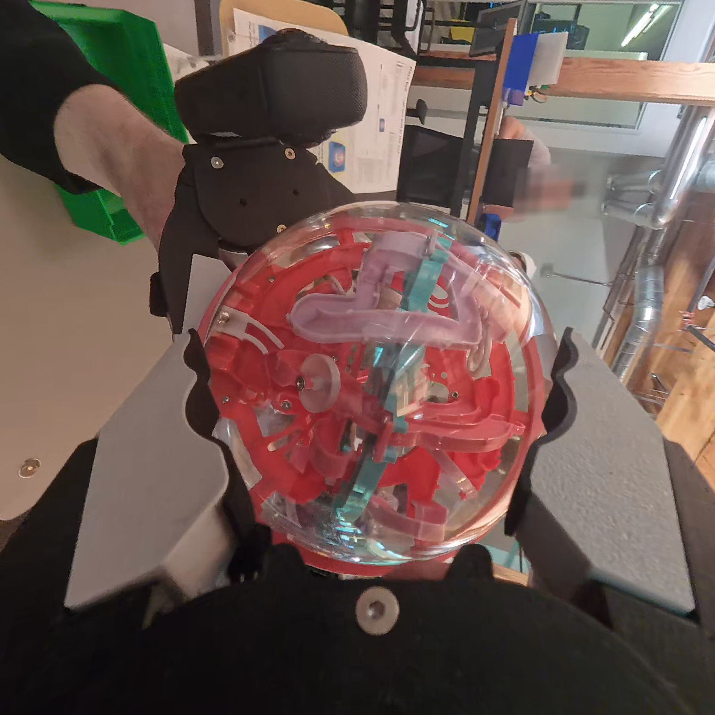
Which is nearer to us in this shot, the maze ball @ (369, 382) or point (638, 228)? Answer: The maze ball @ (369, 382).
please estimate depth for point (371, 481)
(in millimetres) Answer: Roughly 127 mm.
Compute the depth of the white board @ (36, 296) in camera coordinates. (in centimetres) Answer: Roughly 63.1 cm.
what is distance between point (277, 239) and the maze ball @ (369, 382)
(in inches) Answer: Roughly 2.7 in.
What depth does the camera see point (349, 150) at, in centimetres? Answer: Roughly 82.5 cm.
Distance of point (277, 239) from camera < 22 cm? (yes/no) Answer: Yes.
